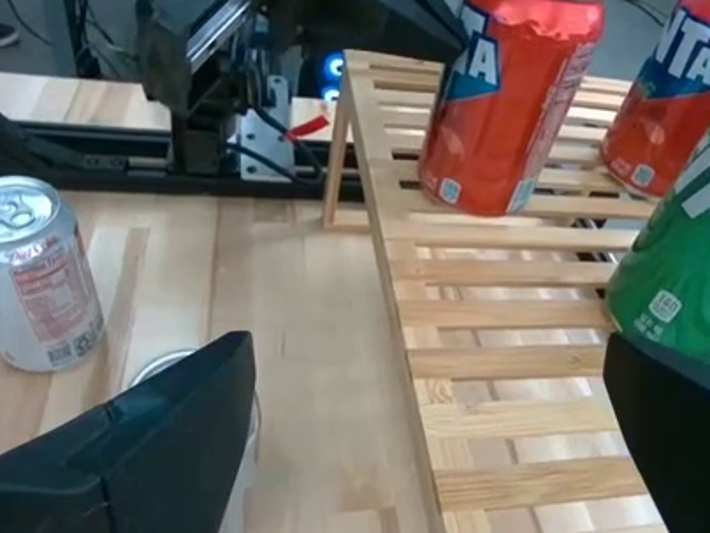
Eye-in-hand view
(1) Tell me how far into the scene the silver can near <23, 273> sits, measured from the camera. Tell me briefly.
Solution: Estimated at 323 millimetres.
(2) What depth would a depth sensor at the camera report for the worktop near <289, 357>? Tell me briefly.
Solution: 430 millimetres.
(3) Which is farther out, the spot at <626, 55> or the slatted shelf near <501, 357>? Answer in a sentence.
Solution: The farther one is the spot at <626, 55>.
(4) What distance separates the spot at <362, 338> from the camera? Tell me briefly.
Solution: Approximately 452 millimetres.
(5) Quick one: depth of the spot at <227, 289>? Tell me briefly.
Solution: Roughly 467 millimetres.
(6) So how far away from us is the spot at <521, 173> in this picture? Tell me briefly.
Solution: Looks like 287 millimetres.
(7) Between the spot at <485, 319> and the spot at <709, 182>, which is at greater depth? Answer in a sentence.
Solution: It's the spot at <485, 319>.
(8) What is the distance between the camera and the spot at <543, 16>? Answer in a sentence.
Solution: I'd say 232 millimetres.
